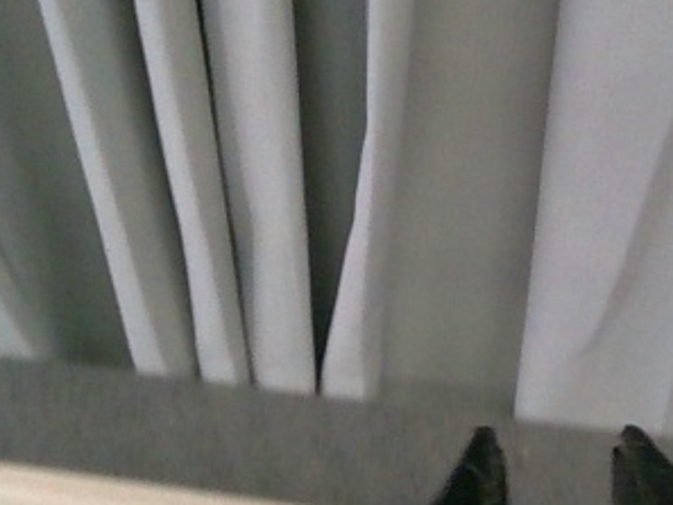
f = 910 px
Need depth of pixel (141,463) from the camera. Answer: ~474 millimeters.
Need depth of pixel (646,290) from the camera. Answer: ~387 millimeters.
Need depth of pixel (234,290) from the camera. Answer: ~483 millimeters.
